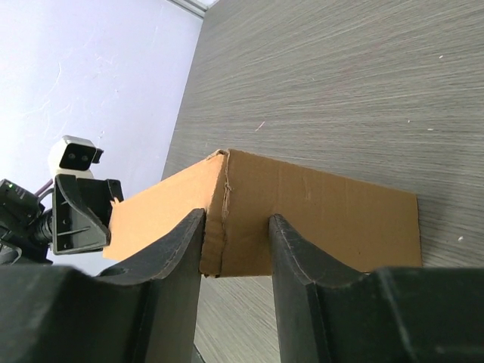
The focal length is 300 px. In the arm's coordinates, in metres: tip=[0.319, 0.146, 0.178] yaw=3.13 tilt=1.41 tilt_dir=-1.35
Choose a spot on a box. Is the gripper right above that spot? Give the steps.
Box: pixel (325, 219)
Where the gripper would land: (237, 217)
Error right in the image ~ 0.009 m
Error up in the image ~ 0.006 m
Image right, in the arm's axes = (cos(yaw), sin(yaw)) = (cos(3.13), sin(3.13)) = (-1.000, 0.012)
Image up, in the arm's axes = (-sin(yaw), cos(yaw)) = (-0.012, -1.000)
Move = error right * image right + error up * image up = 0.009 * (-1.000, 0.012) + 0.006 * (-0.012, -1.000) = (-0.009, -0.006) m
Goal = tip + move = (0.319, 0.146) + (-0.009, -0.006) = (0.310, 0.140) m
Length of the move = sqrt((-0.009)**2 + (-0.006)**2) = 0.011 m
Lined up (within 0.02 m)? 0.011 < 0.02, so yes
